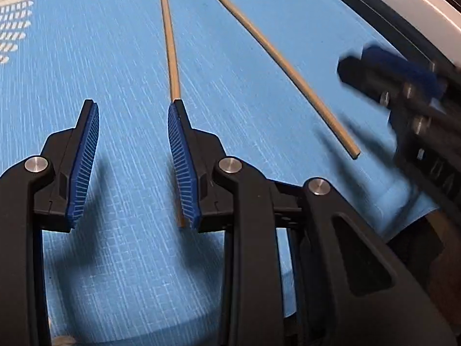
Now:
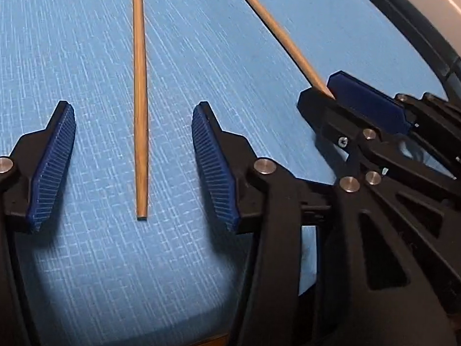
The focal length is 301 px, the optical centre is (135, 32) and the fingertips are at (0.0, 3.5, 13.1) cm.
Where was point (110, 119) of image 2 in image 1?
[152, 148]
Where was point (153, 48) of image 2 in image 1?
[185, 89]
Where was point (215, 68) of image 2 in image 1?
[237, 105]
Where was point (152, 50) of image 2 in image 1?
[184, 91]
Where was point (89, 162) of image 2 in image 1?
[135, 182]
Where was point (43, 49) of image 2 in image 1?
[90, 93]
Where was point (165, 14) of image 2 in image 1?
[193, 60]
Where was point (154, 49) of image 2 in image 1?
[186, 91]
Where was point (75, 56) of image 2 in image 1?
[119, 98]
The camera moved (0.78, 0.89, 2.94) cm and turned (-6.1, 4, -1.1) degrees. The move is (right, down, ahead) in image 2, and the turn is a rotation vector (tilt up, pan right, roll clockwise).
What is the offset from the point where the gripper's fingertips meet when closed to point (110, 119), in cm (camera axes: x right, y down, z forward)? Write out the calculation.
In image 1: (152, 148)
Lens distortion: too large to triangulate
Depth ≈ 12.7 cm
Right of the camera = (x − centre x) × depth ÷ focal length = (110 − 135) × 12.7 ÷ 301 = -1.1 cm
Down from the camera = (y − centre y) × depth ÷ focal length = (119 − 32) × 12.7 ÷ 301 = 3.7 cm
Offset = (right, down, depth) − fingertips = (-1.1, 3.7, 12.7) − (0.0, 3.5, 13.1) = (-1.1, 0.2, -0.4) cm
Between the fingers? yes
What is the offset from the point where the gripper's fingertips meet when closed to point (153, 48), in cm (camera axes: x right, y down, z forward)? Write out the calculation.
In image 1: (185, 89)
Lens distortion: too large to triangulate
Depth ≈ 16.1 cm
Right of the camera = (x − centre x) × depth ÷ focal length = (153 − 135) × 16.1 ÷ 301 = 1.0 cm
Down from the camera = (y − centre y) × depth ÷ focal length = (48 − 32) × 16.1 ÷ 301 = 0.9 cm
Offset = (right, down, depth) − fingertips = (1.0, 0.9, 16.1) − (0.0, 3.5, 13.1) = (1.0, -2.6, 3.0) cm
Between the fingers? no
